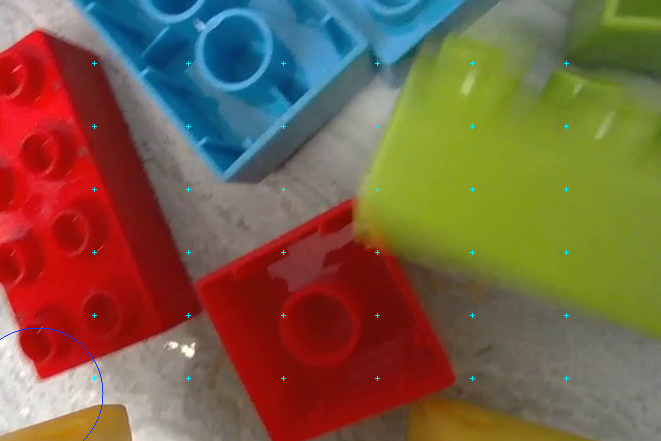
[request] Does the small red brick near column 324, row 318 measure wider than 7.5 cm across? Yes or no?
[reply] no
